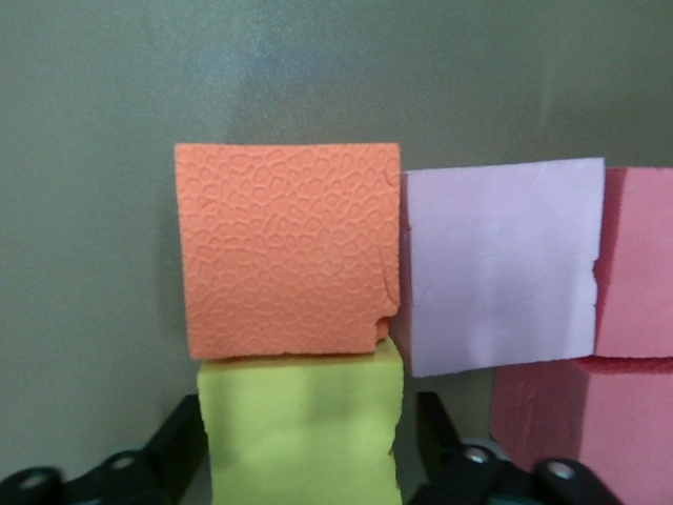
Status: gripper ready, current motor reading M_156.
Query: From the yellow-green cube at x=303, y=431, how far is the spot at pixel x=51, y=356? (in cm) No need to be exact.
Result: 12 centimetres.
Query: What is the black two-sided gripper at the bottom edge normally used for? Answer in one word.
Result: Grasping
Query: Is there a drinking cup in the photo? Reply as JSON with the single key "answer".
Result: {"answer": "no"}
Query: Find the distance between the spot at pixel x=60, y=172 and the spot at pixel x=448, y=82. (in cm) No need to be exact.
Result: 16 centimetres.
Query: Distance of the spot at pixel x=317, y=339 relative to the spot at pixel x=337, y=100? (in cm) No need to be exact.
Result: 10 centimetres.
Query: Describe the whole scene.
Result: Several colourful foam-like blocks sit together on a plain grey-green surface. An orange block with a textured face is next to a yellow-green one and a lavender one, with pink blocks at the right. Black gripper parts show along the bottom edge.
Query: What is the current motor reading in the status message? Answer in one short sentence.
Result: The current motor reading is M_156.
